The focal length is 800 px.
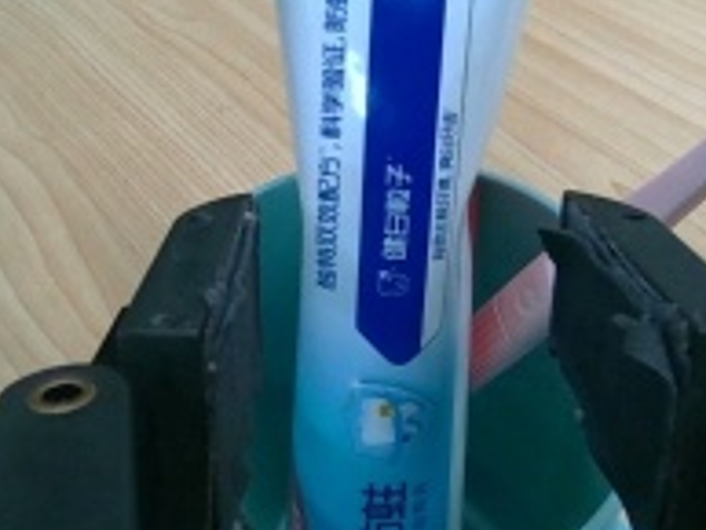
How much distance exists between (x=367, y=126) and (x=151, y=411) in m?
0.061

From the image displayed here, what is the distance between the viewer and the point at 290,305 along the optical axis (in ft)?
0.549

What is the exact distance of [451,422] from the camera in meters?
0.138

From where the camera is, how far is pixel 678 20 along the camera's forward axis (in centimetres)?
34.4

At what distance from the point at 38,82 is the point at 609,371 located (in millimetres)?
345

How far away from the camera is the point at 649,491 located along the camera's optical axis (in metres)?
0.079

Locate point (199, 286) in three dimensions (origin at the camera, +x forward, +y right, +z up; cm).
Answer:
(7.9, -1.5, -0.2)

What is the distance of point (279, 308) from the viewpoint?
16.7cm

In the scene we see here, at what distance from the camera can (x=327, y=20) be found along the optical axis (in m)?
0.117

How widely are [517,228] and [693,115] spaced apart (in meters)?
0.188

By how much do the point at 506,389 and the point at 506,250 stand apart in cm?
3.7

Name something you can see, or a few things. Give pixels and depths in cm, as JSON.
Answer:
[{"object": "toothpaste tube", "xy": [415, 140], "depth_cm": 11.9}]

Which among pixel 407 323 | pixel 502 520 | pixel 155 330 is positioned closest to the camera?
pixel 155 330

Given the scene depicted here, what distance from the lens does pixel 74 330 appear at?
268 millimetres

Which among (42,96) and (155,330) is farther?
(42,96)

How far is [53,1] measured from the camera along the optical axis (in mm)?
414

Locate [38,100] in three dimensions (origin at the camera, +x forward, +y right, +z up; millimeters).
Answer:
(356, -144, 75)

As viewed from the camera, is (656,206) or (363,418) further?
(363,418)
